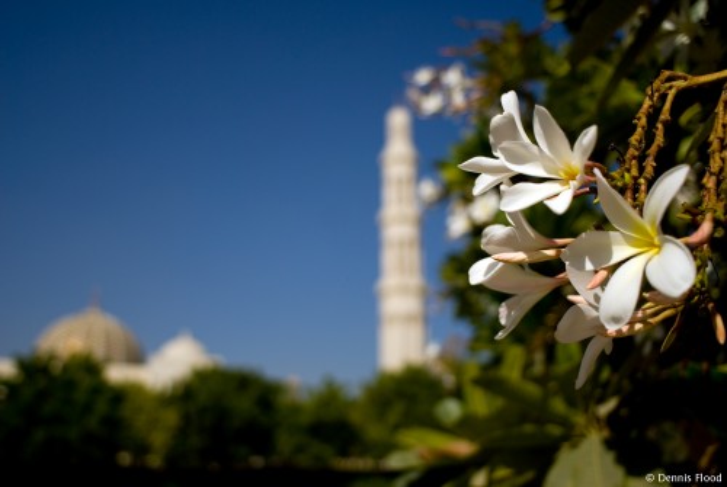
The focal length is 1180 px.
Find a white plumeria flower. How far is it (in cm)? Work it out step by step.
Pixel: (634, 249)
Opposite edges: (609, 329), (668, 170)
Size in the image = sqrt((668 - 609)^2 + (329 - 170)^2) = 170 px
True size: about 7.6 cm
Distance = focal length * true size / size in the image = 1180 * 7.6 / 170 = 52.8 cm
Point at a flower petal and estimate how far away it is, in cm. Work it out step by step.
Pixel: (509, 278)
Opposite edges: (470, 271), (563, 282)
Size in the image = sqrt((563 - 470)^2 + (282 - 271)^2) = 94 px
True size: about 4.3 cm
Distance = focal length * true size / size in the image = 1180 * 4.3 / 94 = 54.0 cm
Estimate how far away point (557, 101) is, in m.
0.607
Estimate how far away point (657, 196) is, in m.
0.532
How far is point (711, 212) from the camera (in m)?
0.533
